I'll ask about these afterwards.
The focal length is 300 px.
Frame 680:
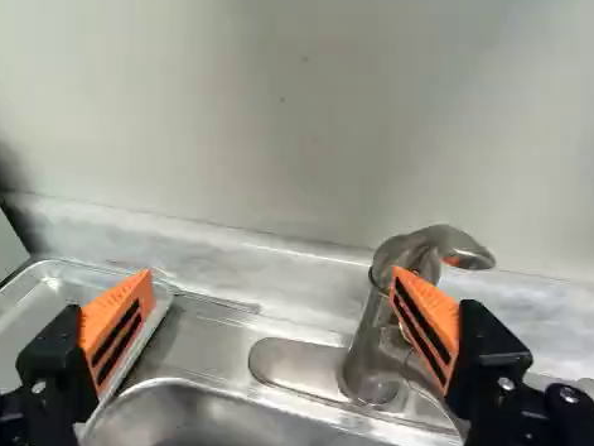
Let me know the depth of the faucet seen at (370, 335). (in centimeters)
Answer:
26.4 cm
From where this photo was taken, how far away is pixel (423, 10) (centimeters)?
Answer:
22.7 cm
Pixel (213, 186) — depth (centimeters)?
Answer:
35.4 cm
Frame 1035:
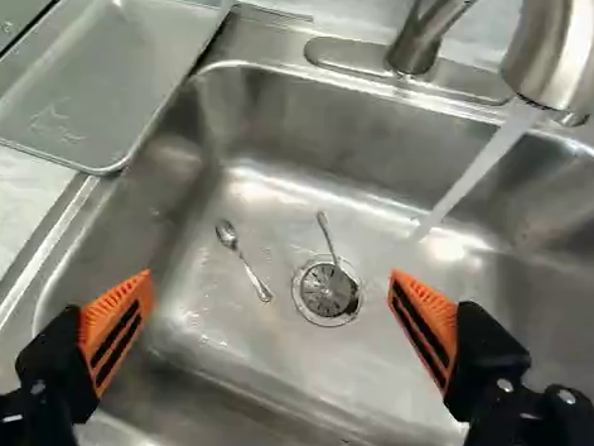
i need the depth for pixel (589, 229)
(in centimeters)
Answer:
37.5 cm
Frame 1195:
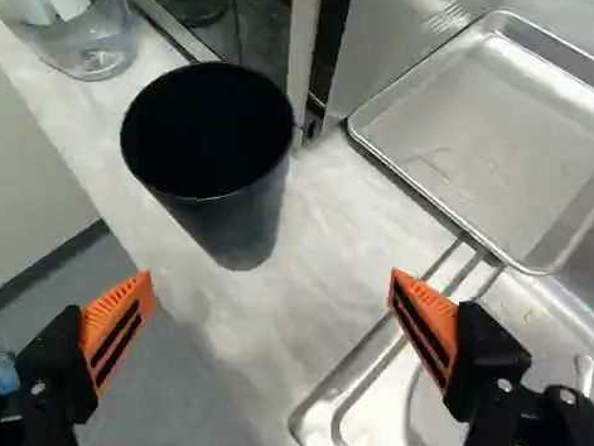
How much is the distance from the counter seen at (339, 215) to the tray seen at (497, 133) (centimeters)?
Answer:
21.7 cm
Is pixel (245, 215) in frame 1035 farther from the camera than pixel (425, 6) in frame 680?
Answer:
yep
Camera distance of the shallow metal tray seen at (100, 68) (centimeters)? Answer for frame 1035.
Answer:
35.4 cm
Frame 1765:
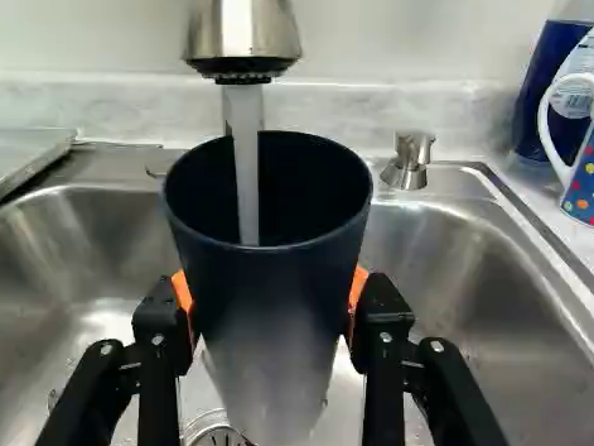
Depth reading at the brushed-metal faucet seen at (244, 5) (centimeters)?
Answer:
11.0 cm
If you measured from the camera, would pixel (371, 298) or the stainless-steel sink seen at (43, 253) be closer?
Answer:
pixel (371, 298)
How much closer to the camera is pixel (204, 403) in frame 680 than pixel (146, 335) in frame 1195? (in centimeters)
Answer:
66.0 cm
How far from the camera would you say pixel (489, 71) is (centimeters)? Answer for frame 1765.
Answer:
40.1 cm
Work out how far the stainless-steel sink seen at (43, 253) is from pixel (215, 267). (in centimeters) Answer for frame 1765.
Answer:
37.6 cm
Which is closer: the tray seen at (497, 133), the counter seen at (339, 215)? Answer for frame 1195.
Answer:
the counter
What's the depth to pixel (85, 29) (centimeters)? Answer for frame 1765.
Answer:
36.4 cm
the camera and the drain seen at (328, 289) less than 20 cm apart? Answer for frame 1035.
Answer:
nope
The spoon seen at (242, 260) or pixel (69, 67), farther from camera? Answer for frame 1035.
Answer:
the spoon seen at (242, 260)
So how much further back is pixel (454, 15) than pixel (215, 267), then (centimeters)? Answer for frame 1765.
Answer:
27.9 cm
